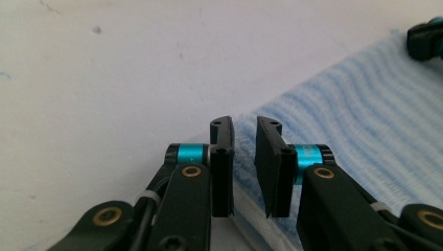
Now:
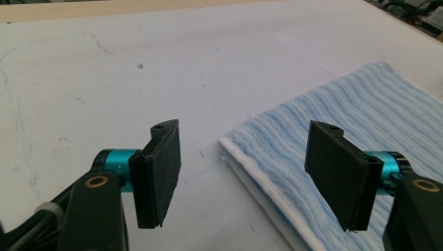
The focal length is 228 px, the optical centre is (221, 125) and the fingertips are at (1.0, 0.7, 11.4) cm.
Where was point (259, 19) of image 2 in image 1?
out of view
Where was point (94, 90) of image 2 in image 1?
[29, 61]
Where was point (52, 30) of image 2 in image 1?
out of view
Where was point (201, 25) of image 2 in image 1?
out of view
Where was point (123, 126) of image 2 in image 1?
[66, 110]
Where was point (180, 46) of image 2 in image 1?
[152, 6]
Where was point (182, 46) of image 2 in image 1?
[155, 6]
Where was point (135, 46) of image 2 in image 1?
[92, 5]
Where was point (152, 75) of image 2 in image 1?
[112, 43]
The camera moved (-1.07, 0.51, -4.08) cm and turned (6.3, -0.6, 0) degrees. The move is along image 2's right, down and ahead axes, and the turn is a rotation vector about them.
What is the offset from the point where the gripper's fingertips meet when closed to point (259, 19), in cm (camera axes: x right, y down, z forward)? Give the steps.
Match in image 1: out of view, so can't triangulate
Depth ~ 31.7 cm
Right of the camera ~ 5.3 cm
Down from the camera ~ -14.9 cm
From the fingertips = (right, down, depth) - fingertips = (5.3, -14.9, 31.7) - (1.0, 0.7, 11.4) = (4.3, -15.6, 20.3) cm
Would the fingertips close on that exact spot? no
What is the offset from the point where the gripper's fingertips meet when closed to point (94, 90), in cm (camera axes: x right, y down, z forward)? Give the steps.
Match in image 1: (29, 61)
Lens distortion: small
Without the rotation = (29, 61) rotated by (-6.3, 0.6, 0) degrees = (38, 88)
Shift in x = 38 - 94 = -56 px
Pixels from centre = 38 - 221 = -183 px
Depth = (focal length * move right - pixels from centre * move ahead) / shift = (228 * (-1.07) - (-183) * (-4.08)) / (-56) = (-243.96 - 746.64) / (-56) = -990.6 / (-56) = 17.7 cm
Right of the camera ~ -10.0 cm
Down from the camera ~ -2.8 cm
From the fingertips = (right, down, depth) - fingertips = (-10.0, -2.8, 17.7) - (1.0, 0.7, 11.4) = (-11.0, -3.5, 6.3) cm
Would the fingertips close on that exact spot? no
